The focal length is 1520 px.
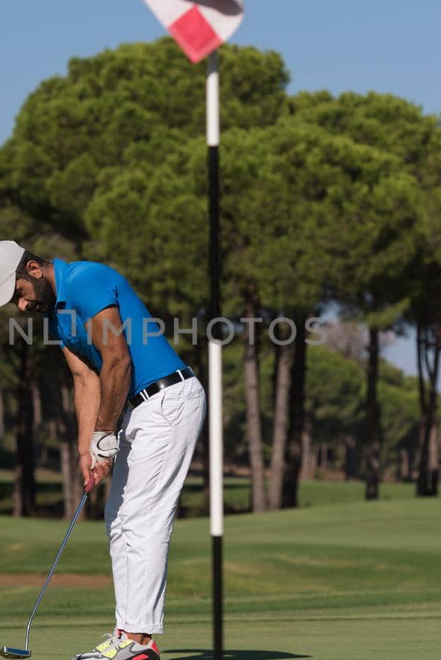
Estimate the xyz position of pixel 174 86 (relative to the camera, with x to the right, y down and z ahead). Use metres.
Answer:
(-1.49, -7.86, 49.03)

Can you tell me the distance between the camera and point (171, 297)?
4486 cm

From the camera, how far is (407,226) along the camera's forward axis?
45467 millimetres

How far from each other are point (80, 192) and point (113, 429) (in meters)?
41.6

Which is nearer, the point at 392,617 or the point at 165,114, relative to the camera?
the point at 392,617

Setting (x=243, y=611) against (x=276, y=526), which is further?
(x=276, y=526)

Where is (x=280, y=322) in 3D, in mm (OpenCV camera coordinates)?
(1776, -227, 45292)

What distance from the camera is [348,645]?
10.5 meters

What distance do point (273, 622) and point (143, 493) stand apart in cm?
769

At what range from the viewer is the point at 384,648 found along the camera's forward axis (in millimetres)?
10366

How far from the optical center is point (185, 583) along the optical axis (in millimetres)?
25899

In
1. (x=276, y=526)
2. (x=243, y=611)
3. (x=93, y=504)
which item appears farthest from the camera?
(x=93, y=504)

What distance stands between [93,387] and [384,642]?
412 centimetres

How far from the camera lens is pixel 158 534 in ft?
25.0

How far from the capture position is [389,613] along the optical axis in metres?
16.8

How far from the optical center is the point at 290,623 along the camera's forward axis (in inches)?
571

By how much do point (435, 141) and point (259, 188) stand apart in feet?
36.1

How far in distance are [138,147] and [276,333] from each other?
716cm

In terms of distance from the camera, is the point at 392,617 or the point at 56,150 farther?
the point at 56,150

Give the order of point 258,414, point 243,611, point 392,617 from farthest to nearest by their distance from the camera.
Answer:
point 258,414 → point 243,611 → point 392,617

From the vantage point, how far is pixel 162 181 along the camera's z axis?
43713 millimetres

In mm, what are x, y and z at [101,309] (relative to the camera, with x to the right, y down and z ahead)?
(-586, -102, 7492)

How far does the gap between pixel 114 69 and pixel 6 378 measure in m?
27.4
